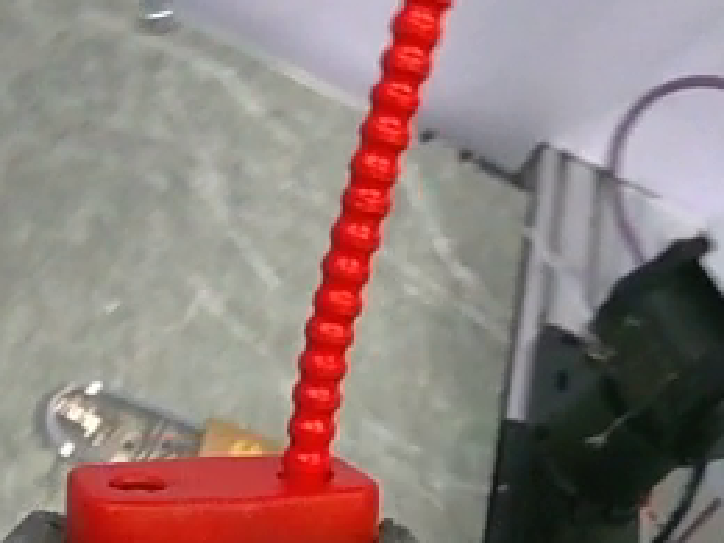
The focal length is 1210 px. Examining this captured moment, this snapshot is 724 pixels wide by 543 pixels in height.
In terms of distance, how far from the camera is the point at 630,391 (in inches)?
22.36

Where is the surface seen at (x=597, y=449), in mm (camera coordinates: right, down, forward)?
(116, 89, 599)

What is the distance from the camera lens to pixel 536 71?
32.84 inches

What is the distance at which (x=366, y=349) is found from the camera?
2.120 ft

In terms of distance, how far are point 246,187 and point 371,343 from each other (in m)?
0.121

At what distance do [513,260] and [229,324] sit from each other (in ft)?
0.723

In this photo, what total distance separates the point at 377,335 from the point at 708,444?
0.187 meters

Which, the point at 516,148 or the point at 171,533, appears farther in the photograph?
the point at 516,148

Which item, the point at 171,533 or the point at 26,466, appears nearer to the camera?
the point at 171,533

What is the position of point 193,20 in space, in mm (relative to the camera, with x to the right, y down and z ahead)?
(-110, -160, 790)

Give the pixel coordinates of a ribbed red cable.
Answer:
(385,148)

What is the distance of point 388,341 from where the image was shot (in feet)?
2.166

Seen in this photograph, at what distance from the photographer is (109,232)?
2.045ft

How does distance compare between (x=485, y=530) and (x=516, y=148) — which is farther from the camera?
(x=516, y=148)

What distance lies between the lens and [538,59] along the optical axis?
0.828 meters

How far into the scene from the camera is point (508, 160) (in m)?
0.873

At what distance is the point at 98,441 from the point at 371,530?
1.376 feet

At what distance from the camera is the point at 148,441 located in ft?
1.771
